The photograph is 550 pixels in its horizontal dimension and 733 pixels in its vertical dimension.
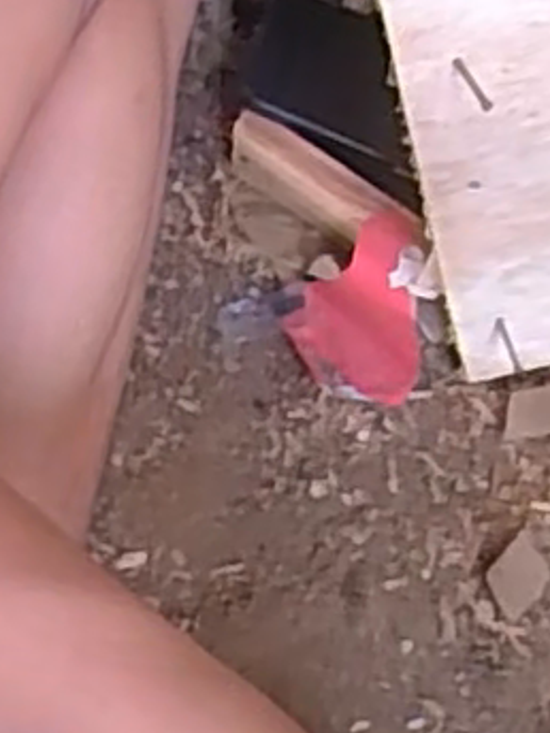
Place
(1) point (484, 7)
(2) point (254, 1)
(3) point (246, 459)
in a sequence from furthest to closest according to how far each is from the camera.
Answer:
(2) point (254, 1) → (3) point (246, 459) → (1) point (484, 7)

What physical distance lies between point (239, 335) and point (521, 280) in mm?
145

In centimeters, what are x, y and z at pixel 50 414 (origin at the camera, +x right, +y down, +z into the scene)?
(-7.3, 1.5, 43.4)

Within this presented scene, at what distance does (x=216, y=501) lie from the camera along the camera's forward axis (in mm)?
634

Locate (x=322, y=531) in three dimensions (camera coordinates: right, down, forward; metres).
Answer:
(0.022, 0.077, 0.630)

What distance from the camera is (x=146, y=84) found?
40.7cm

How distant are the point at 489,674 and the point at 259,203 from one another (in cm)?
26.2

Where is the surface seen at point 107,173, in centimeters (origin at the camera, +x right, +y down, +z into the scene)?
(-5.1, -5.9, 40.7)

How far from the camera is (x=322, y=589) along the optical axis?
619 millimetres

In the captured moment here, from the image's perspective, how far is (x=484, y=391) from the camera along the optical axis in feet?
2.166

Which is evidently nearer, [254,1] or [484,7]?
[484,7]

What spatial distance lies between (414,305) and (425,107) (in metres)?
0.142

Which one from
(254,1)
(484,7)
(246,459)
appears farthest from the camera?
(254,1)

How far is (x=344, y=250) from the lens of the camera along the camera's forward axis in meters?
0.679

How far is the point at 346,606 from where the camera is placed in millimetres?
615

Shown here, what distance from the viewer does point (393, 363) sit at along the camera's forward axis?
659mm

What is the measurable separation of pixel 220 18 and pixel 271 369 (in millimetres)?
212

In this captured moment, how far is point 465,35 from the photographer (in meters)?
0.504

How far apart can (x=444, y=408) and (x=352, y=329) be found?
0.193 ft

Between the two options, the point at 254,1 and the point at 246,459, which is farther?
the point at 254,1

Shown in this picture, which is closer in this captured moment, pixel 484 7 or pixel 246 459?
pixel 484 7

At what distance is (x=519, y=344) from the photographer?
0.643 m

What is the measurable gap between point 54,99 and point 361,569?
0.307m
